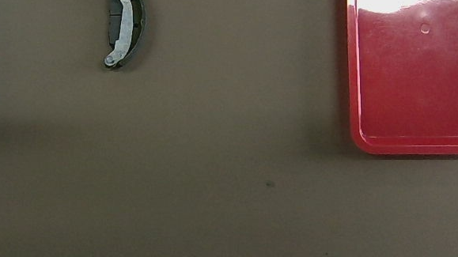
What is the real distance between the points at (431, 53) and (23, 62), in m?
0.64
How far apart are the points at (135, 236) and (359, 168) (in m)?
0.36
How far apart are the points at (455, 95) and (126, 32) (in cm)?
52.2
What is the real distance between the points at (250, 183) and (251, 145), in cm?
5.8
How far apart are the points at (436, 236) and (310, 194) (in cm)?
19.7
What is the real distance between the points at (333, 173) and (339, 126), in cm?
7.3
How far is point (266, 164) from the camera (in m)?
0.84
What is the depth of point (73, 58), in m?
0.85
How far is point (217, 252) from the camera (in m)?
0.82
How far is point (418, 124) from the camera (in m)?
0.84
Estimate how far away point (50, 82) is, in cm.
85.2
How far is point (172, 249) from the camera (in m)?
0.82
